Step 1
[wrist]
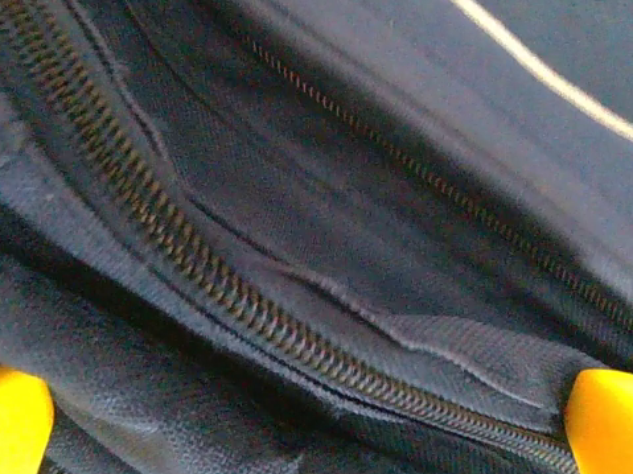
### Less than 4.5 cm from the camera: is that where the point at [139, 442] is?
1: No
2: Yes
1

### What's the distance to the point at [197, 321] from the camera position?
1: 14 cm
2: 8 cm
2

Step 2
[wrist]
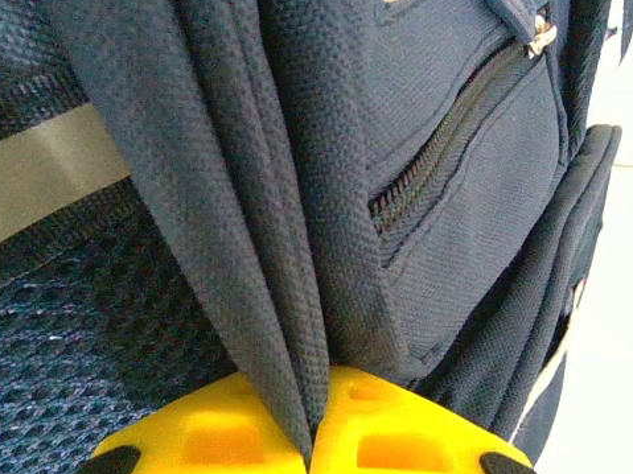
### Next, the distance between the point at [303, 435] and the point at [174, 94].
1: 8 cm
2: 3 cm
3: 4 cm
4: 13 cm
3

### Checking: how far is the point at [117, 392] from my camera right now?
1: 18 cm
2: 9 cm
2

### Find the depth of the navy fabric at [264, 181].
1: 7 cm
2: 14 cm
1

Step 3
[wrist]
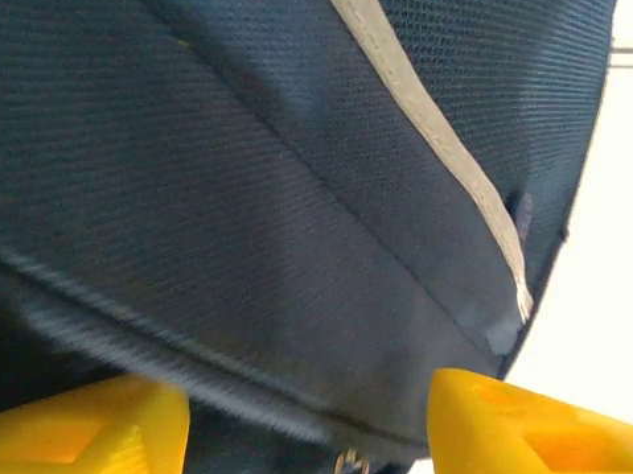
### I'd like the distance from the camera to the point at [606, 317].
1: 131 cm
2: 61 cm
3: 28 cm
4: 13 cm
2

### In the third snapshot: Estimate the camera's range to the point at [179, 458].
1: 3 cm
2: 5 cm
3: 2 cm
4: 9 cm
4

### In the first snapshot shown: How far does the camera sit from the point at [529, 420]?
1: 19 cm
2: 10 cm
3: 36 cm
2

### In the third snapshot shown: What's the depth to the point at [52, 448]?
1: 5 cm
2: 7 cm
2

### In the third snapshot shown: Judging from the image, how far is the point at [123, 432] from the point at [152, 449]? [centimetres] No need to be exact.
1 cm.

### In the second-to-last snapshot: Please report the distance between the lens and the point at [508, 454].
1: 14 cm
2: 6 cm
2

